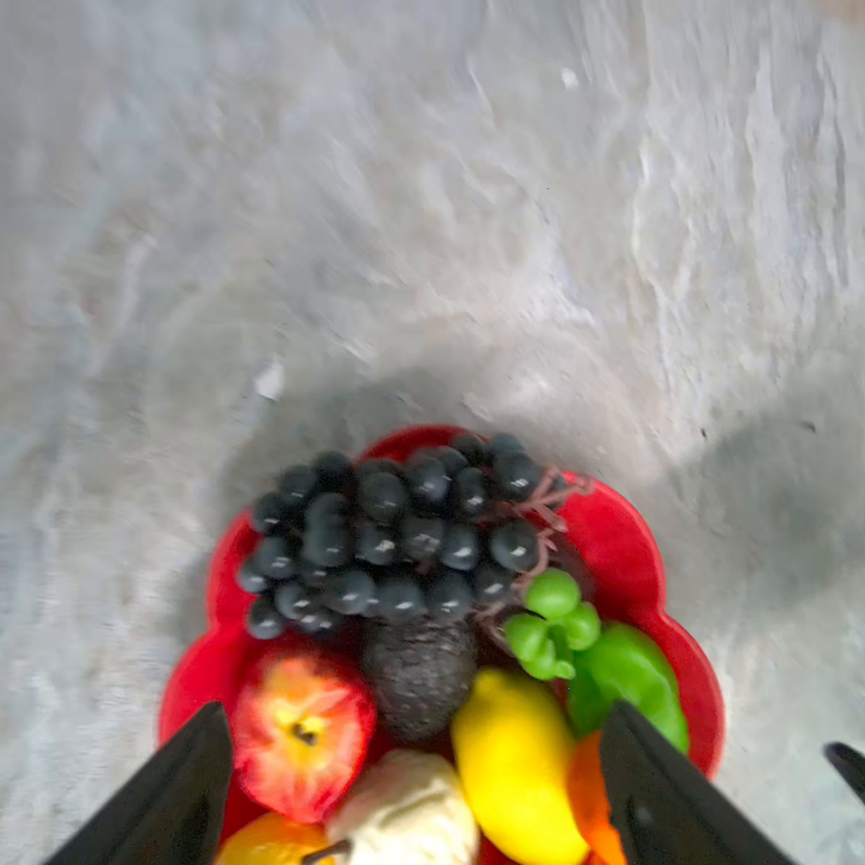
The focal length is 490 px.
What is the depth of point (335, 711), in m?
0.206
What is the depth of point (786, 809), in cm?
26.5
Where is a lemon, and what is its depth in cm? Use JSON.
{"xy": [512, 737], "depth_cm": 21.1}
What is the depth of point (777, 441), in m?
0.277
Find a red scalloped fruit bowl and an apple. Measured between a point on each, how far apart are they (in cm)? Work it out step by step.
Red scalloped fruit bowl: pixel (608, 533), depth ≈ 23.7 cm
Apple: pixel (305, 710), depth ≈ 20.4 cm
Gap in the image plane ≈ 15.4 cm
Depth gap = 23.7 - 20.4 = 3.3 cm
Straight-line distance = √(gap in the image plane² + depth gap²) = √(15.4² + 3.3²) = 15.7 cm
